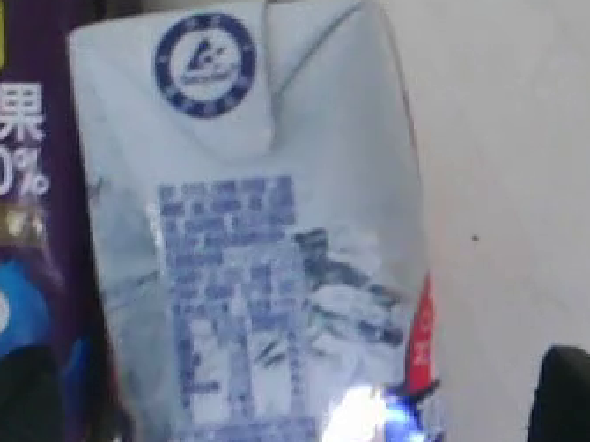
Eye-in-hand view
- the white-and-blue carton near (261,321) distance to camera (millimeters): 123
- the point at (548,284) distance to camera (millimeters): 166
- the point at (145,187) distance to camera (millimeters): 124
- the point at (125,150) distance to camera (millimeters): 124
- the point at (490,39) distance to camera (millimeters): 160
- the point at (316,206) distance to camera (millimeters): 120
